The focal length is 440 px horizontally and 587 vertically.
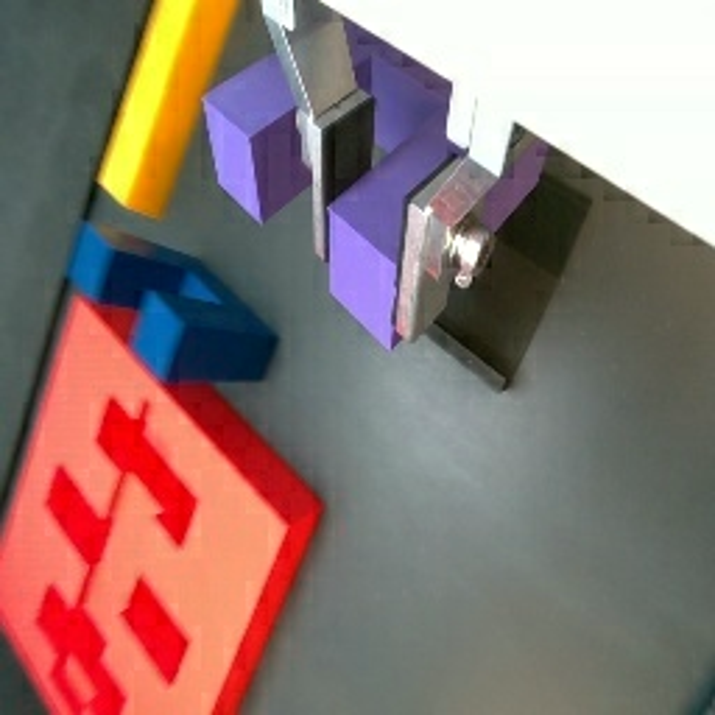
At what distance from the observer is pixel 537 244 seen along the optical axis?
0.250 m

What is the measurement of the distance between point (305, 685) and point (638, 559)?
231 millimetres

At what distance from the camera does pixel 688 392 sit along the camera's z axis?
23.3 cm

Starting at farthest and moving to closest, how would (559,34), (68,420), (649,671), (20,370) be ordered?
1. (20,370)
2. (68,420)
3. (649,671)
4. (559,34)

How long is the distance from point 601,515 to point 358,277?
196 millimetres

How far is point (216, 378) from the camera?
0.292m

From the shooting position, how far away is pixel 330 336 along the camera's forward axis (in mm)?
319

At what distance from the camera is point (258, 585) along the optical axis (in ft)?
0.907

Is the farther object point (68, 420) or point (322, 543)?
point (68, 420)

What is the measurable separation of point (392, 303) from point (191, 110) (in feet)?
1.010

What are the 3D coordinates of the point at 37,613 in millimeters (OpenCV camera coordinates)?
(-261, 159, 363)

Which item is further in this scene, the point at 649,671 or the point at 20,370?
the point at 20,370

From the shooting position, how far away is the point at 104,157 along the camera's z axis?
1.367 ft

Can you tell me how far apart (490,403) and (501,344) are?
0.095 feet

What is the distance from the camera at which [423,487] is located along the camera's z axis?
0.950ft

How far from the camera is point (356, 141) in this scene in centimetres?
14.2

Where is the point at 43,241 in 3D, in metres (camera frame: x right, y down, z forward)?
(-0.292, -0.085, 0.413)

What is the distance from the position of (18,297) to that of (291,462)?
30.9cm

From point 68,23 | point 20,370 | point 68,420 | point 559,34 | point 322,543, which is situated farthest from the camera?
point 20,370

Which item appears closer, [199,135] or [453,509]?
[453,509]

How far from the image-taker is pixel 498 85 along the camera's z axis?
7.3cm

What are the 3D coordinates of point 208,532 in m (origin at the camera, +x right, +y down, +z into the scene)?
(-0.095, 0.086, 0.293)

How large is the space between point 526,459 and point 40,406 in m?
0.465
